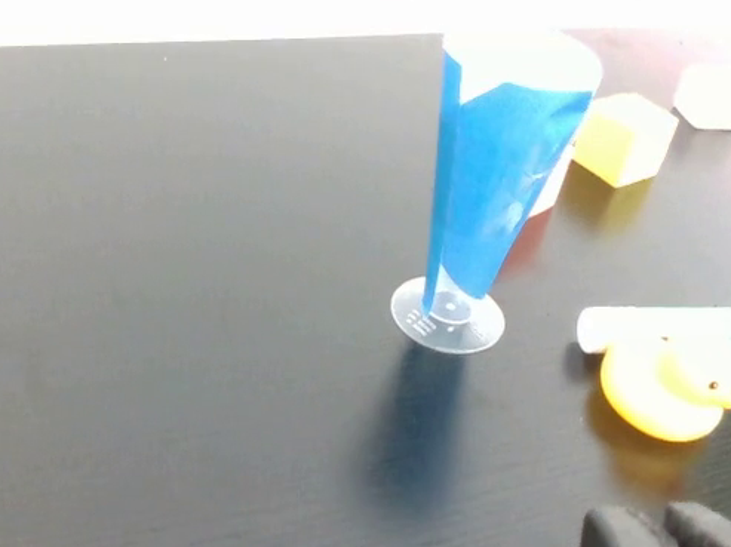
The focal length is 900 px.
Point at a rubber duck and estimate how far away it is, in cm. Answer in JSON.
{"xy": [669, 386], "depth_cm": 35.3}
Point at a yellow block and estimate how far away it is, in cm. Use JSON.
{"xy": [623, 141], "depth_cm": 49.7}
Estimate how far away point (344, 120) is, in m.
0.540
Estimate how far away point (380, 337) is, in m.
0.390
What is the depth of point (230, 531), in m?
0.302
